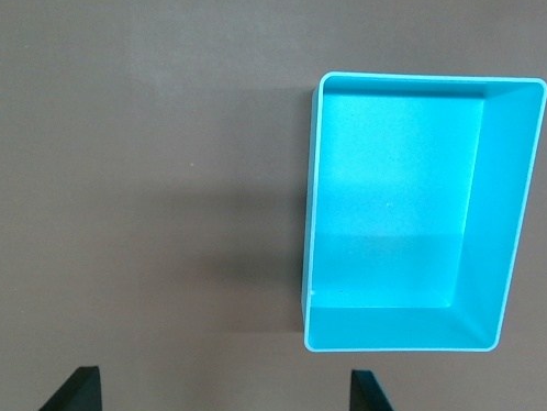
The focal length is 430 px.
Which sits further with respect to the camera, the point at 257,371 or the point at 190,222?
the point at 257,371

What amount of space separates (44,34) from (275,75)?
10.99 inches

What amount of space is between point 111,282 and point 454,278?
0.481 m

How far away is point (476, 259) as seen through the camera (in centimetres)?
56.2

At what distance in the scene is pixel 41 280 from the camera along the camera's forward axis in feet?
1.859

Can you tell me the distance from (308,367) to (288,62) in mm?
428

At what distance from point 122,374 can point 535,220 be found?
0.627m

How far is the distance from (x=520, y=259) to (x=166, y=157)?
1.669 ft

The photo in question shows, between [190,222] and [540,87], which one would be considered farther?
[190,222]

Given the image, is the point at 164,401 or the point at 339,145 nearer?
the point at 339,145

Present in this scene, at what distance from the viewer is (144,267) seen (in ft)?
1.878

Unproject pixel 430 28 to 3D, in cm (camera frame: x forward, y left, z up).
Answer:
(53.1, -19.0, 21.5)

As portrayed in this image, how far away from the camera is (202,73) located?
0.524 meters

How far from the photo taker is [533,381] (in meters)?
0.654

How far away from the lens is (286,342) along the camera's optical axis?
0.612m

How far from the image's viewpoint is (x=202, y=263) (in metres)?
0.577

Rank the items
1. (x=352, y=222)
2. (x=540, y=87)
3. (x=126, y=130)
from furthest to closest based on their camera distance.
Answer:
(x=352, y=222)
(x=126, y=130)
(x=540, y=87)

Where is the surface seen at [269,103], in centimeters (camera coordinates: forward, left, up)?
(53.8, 0.5, 12.6)

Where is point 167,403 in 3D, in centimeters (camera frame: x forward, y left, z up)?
(62.2, 16.1, -30.0)

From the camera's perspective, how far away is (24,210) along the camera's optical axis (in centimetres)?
54.4

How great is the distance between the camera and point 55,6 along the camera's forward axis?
1.627 feet

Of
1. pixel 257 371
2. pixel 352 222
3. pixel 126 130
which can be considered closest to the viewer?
pixel 126 130

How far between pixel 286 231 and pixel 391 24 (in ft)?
0.941
